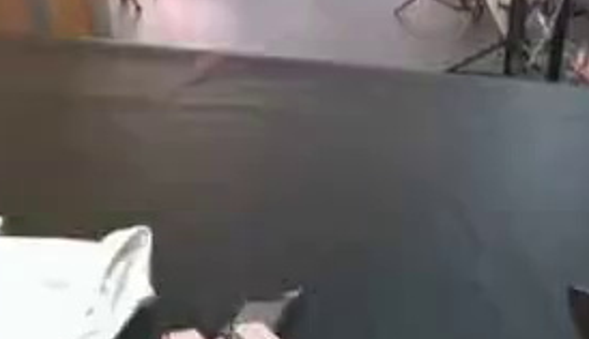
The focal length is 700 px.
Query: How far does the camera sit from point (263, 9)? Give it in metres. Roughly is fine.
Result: 3.61 metres
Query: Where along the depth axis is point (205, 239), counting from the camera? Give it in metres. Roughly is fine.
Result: 0.40 metres
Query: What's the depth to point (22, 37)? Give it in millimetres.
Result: 696 millimetres
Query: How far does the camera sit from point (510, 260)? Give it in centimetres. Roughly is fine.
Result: 37 centimetres
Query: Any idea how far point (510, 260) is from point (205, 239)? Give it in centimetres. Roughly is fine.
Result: 17 centimetres
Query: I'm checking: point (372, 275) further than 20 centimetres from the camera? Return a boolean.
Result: True
